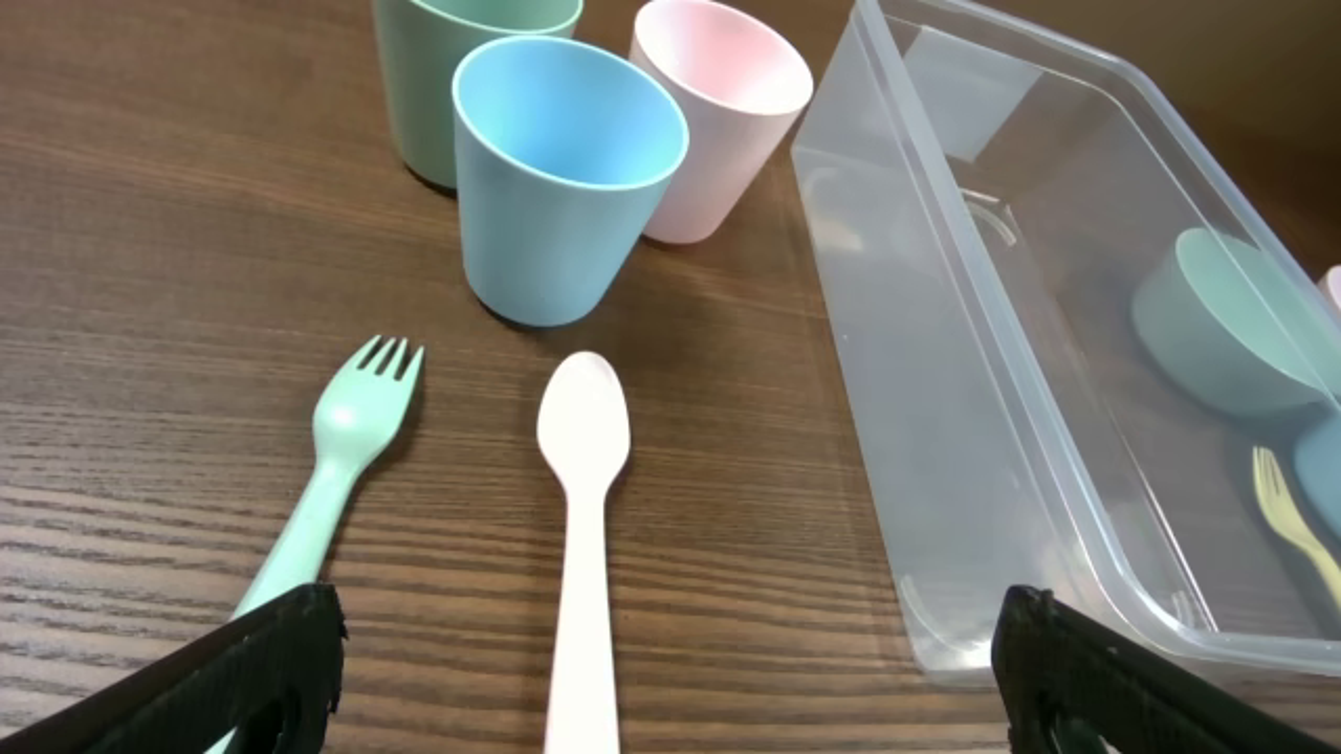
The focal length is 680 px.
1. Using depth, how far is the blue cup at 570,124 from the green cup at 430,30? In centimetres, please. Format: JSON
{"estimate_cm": 5.7}
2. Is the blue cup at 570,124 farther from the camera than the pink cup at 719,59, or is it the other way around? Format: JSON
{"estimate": "pink cup"}
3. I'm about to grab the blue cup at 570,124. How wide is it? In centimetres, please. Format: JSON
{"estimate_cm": 6.9}
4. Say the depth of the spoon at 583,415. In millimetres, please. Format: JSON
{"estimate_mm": 244}
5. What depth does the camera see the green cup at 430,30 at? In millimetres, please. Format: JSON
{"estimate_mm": 226}
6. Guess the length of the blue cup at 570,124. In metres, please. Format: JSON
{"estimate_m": 0.098}
